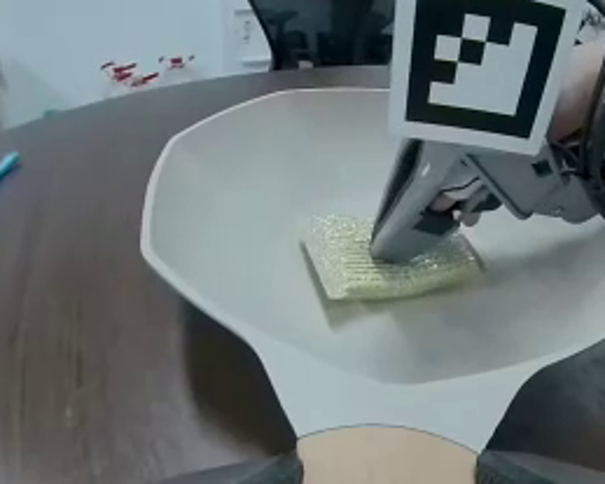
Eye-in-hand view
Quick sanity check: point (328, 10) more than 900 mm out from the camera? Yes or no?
Yes.

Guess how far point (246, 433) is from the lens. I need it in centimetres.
Approximately 19 cm.

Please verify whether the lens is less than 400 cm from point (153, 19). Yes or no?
Yes.

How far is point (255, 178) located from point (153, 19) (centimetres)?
Approximately 240 cm.

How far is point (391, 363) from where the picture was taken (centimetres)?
Approximately 21 cm.

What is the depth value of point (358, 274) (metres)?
Approximately 0.25 m.

